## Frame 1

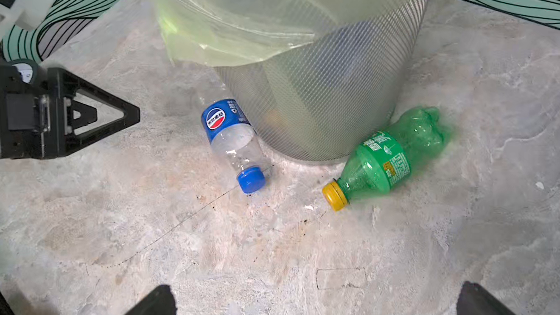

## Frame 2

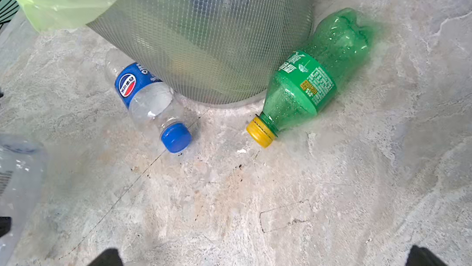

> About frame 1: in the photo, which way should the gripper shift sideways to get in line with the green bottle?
right
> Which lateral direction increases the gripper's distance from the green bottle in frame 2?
left
